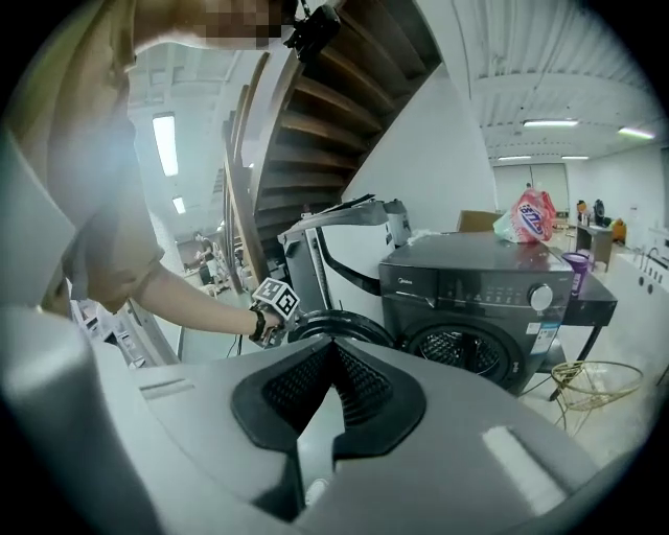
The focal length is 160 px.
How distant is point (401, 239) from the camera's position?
4.584 ft

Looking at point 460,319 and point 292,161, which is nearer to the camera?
point 460,319

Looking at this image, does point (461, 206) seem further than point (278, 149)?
Yes

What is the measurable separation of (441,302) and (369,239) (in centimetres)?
45.4

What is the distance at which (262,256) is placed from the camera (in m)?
1.506

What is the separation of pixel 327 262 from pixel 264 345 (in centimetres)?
55.8

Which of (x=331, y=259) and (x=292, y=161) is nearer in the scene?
(x=331, y=259)

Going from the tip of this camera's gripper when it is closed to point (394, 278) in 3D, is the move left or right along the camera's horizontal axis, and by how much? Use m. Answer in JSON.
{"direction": "right", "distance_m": 0.198}

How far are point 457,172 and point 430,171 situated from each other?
0.274 m

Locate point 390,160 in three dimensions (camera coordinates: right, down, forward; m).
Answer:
(0.602, -1.125, 1.547)

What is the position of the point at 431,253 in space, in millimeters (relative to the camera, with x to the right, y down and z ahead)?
(333, -26, 508)

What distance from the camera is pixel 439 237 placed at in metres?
0.696

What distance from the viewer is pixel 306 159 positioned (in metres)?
1.273

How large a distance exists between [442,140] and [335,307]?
181.8 centimetres

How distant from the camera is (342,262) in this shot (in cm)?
80.9

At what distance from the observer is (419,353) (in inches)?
23.16

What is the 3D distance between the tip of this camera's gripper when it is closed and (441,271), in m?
0.406

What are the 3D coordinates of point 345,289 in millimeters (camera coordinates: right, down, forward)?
(47, 157, 838)

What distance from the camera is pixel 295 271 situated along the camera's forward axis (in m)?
1.008

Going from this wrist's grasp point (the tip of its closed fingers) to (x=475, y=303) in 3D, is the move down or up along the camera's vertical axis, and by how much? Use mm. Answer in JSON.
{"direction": "down", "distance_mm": 62}

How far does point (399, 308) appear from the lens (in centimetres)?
52.0

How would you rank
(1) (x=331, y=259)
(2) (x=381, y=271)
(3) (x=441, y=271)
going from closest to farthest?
(3) (x=441, y=271) → (2) (x=381, y=271) → (1) (x=331, y=259)

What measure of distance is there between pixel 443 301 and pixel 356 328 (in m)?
0.292

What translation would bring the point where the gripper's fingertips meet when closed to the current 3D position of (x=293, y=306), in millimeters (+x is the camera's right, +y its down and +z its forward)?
(-101, 61, 269)

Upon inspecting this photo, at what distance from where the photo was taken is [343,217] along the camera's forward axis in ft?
2.539

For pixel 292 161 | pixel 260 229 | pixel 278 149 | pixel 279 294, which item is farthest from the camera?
pixel 260 229

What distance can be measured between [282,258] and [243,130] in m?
1.502
